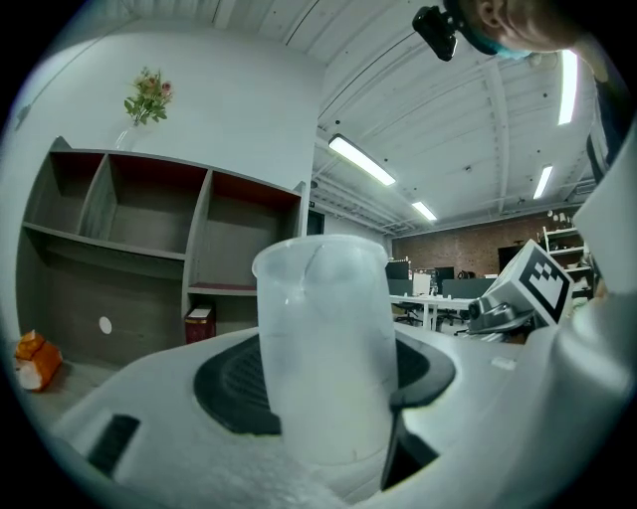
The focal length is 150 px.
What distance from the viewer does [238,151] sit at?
44.2 cm

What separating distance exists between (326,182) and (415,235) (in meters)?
3.835

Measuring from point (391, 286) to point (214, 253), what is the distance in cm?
243.1

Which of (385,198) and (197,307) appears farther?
(385,198)

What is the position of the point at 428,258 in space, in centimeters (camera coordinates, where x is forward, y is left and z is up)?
(432.4, -348.7, -19.2)

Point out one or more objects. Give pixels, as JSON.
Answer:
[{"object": "cup", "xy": [323, 342]}]

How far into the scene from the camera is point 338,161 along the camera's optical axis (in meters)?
2.287

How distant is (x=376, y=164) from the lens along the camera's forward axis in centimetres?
173.9

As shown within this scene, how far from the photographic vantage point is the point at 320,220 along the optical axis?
12.260ft

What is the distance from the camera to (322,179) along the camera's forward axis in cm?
268.4

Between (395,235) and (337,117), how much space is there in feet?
15.441

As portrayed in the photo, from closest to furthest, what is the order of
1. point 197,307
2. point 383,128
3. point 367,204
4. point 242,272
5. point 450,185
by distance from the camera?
1. point 197,307
2. point 242,272
3. point 383,128
4. point 450,185
5. point 367,204

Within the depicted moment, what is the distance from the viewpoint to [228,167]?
16.60 inches

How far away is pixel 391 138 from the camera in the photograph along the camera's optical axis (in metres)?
1.720

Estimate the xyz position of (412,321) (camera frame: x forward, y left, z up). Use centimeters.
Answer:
(292.0, -204.2, -154.9)

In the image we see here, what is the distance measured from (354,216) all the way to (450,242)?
10.221 ft

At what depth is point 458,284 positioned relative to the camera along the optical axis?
1.482 meters

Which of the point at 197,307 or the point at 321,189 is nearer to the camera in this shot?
the point at 197,307
